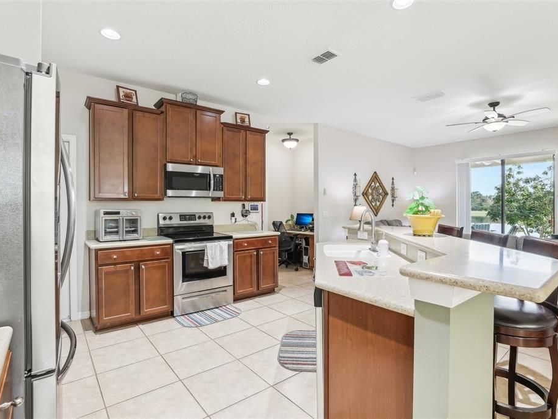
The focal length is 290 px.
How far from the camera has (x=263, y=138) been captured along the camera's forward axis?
4.49 m

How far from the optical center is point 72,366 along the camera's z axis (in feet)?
7.96

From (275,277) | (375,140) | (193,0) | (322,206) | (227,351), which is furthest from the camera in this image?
(375,140)

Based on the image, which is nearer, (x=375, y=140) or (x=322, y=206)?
(x=322, y=206)

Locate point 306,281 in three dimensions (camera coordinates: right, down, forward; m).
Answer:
(0.49, 1.27, 5.14)

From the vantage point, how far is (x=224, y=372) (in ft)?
7.61

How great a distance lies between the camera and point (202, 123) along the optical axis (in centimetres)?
383

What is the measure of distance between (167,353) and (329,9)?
10.3 ft

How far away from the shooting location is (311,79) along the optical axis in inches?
137

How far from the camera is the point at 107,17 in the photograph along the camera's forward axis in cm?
235

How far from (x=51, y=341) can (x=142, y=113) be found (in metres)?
2.97

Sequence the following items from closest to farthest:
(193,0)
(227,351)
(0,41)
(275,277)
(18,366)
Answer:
1. (18,366)
2. (0,41)
3. (193,0)
4. (227,351)
5. (275,277)

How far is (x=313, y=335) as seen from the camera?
2893mm

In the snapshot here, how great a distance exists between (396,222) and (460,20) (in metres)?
4.84

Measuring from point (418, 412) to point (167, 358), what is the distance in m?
2.22

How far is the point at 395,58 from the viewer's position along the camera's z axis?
296cm

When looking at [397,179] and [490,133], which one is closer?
[490,133]

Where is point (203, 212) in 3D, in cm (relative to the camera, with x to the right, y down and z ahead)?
(-106, 4, 419)

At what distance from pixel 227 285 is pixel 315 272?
7.99 ft

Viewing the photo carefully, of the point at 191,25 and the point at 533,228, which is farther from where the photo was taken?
the point at 533,228

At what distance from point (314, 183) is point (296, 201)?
7.15ft

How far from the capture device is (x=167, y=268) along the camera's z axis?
338 centimetres

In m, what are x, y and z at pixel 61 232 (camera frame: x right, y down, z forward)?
(-2.31, 0.25, 3.20)
